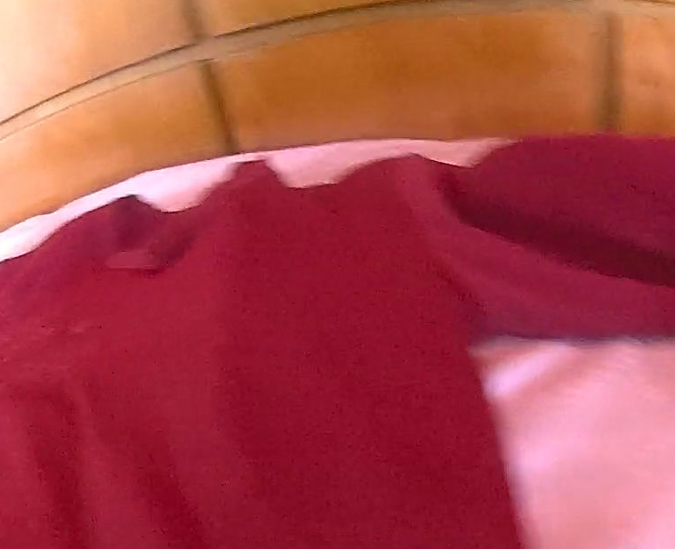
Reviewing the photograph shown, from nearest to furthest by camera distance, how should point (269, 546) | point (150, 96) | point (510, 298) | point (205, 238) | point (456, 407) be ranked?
point (269, 546)
point (456, 407)
point (510, 298)
point (205, 238)
point (150, 96)

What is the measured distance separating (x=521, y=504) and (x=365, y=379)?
88 millimetres

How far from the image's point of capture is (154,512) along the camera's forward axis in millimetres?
193

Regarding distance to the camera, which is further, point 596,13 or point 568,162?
point 596,13

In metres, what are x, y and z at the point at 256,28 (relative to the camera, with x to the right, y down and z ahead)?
(-0.083, -0.253, 0.517)

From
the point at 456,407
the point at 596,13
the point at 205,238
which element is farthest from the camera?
the point at 596,13

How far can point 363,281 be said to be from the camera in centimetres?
29.6

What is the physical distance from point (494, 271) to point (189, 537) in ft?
0.638

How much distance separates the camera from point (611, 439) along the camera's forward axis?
0.200 metres

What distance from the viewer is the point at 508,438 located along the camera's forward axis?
212mm

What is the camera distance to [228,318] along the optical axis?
0.954 feet

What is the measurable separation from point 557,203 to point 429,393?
127 mm

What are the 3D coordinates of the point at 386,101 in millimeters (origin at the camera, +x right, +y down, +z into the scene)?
(46, -179, 545)

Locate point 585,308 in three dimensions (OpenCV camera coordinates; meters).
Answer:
(0.124, 0.013, 0.258)

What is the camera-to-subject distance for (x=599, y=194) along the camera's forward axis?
259mm

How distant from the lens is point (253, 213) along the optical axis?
1.214 feet

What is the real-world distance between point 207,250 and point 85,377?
0.111 m

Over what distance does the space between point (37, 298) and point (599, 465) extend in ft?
1.326

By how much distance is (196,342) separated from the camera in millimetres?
279

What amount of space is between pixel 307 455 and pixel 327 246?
149 mm

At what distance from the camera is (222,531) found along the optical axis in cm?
18.1

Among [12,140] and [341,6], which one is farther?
[12,140]

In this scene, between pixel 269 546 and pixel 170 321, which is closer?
pixel 269 546
